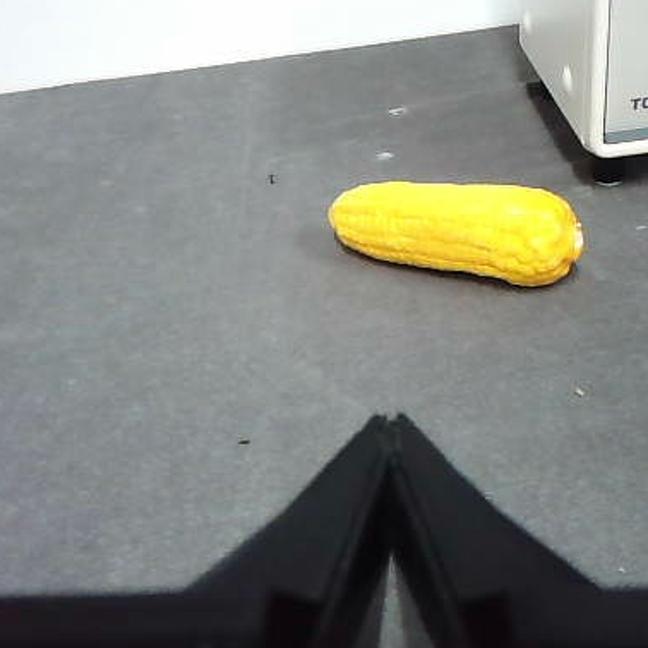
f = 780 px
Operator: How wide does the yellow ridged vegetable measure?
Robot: 4.3 centimeters, roughly.
